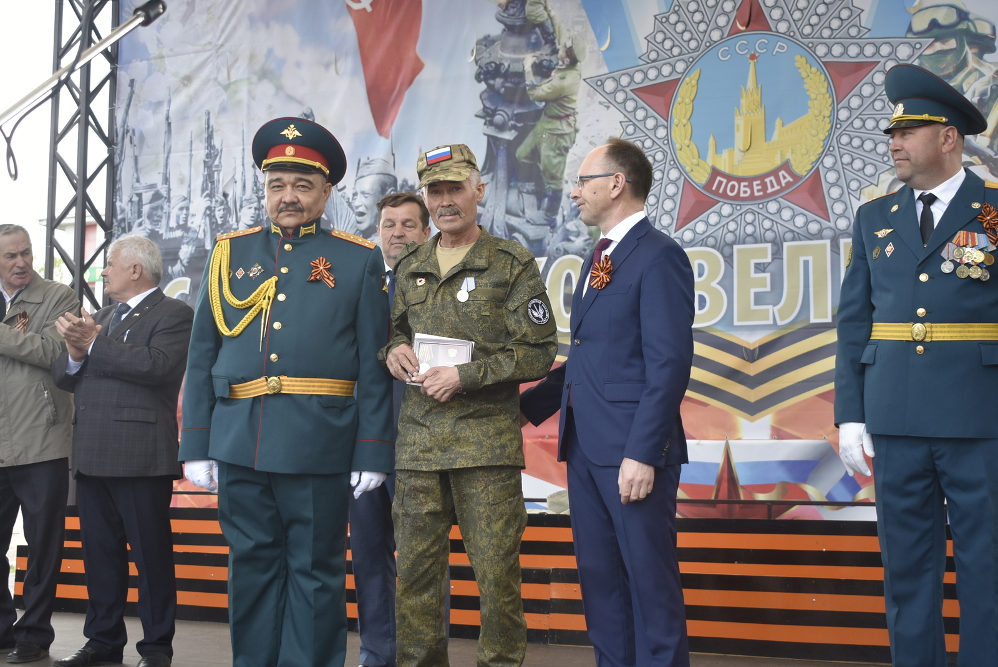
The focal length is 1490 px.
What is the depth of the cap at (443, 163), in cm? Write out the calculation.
Opposite edges: (416, 170), (475, 159)
Real span ≈ 17.6 cm
Apparent span = sqrt((475 - 416)^2 + (170 - 159)^2) = 60 px
Distance = focal length * real span / apparent span = 1490 * 17.6 / 60 = 437.1 cm
